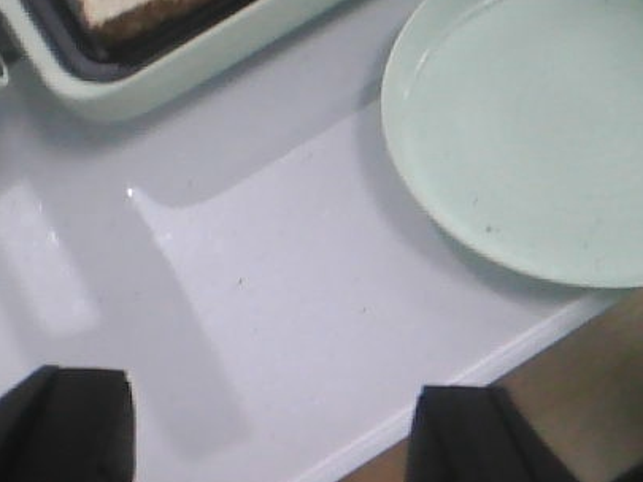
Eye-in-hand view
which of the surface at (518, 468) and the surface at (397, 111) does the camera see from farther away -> the surface at (397, 111)
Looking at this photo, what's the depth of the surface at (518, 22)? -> 0.395 metres
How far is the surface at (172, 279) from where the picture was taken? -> 0.374 metres
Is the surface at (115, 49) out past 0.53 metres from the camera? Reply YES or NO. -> NO
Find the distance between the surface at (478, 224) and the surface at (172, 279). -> 0.147 metres
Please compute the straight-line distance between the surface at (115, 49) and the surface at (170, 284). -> 0.113 metres
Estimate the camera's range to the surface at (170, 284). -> 0.373 metres
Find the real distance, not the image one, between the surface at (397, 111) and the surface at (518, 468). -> 0.300 metres
